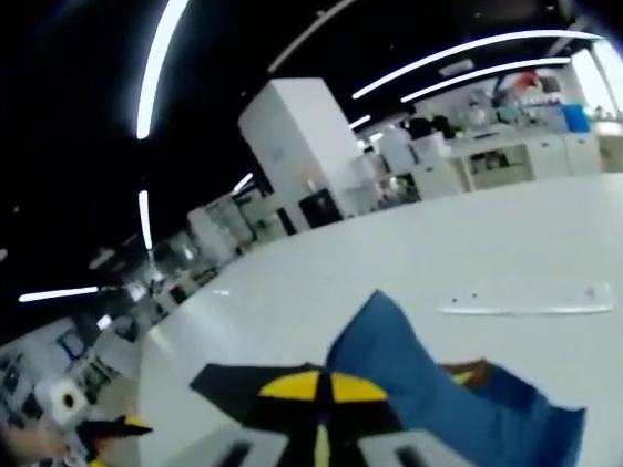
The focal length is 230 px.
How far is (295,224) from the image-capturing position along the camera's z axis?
11.075ft

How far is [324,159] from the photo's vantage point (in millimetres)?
2712

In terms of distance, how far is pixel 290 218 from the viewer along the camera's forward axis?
3387 millimetres

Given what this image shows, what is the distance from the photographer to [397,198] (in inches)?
110.59

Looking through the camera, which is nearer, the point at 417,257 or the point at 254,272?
the point at 417,257

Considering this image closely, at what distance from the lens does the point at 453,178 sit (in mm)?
1833

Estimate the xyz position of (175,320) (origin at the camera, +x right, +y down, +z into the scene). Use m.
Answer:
(-0.788, 0.469, 1.099)

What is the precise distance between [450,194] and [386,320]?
2.220m

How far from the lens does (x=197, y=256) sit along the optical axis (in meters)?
5.578

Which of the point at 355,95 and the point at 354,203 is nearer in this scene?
the point at 354,203

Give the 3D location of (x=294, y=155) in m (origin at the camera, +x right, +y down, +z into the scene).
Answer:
(-0.218, -0.989, 2.808)

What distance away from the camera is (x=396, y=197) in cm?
287.0

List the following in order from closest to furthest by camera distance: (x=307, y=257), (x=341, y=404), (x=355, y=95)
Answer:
(x=341, y=404)
(x=307, y=257)
(x=355, y=95)

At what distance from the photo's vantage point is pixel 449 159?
72.19 inches

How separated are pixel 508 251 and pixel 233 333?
2.301ft

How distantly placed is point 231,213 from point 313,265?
5866mm

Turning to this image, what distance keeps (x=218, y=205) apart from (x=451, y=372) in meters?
6.530

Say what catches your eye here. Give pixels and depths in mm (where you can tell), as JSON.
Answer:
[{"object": "dark grey sleeve", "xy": [237, 380], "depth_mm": 372}, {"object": "blue sleeve", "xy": [431, 388]}]
